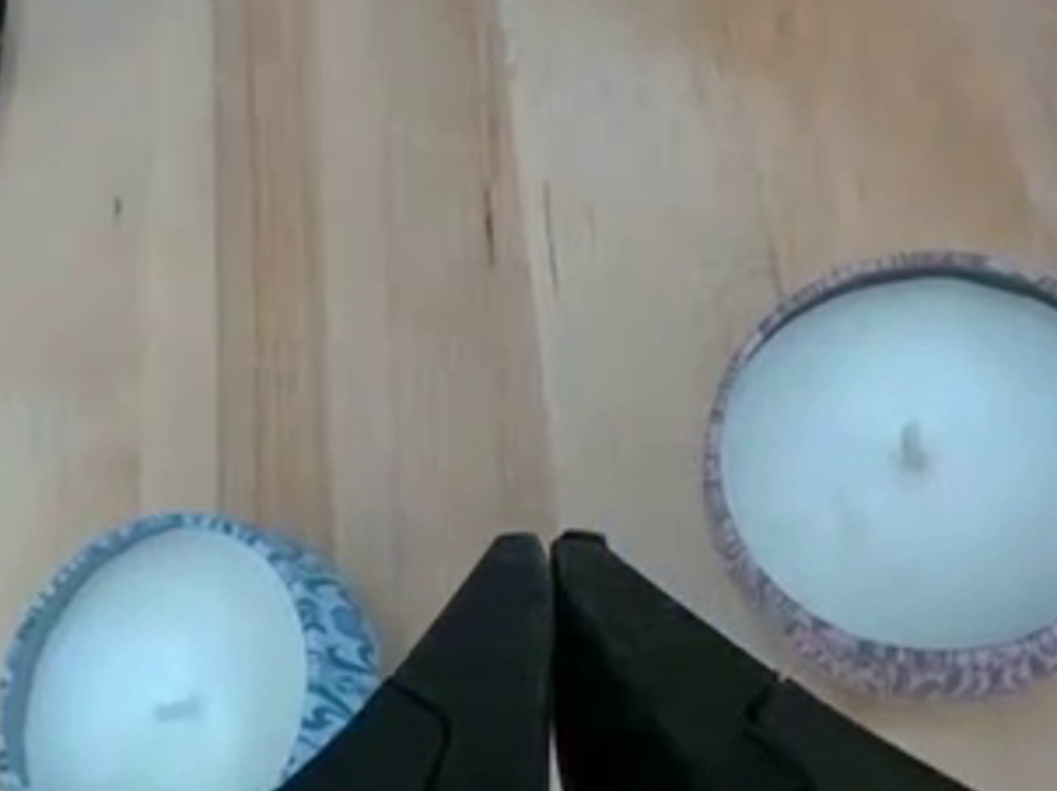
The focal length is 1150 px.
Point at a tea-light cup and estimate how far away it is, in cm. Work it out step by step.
Location: (943, 467)
Edge pixels: (939, 253), (939, 698)
Apparent size = 698 − 253 = 445 px
Physical size ≈ 6.3 cm
Depth = focal length × physical size / apparent size = 1150 × 6.3 / 445 = 16.3 cm
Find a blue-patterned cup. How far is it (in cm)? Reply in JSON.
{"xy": [64, 635], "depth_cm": 19.3}
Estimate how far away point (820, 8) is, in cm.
22.7
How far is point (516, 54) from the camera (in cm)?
24.8
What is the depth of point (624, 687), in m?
0.08
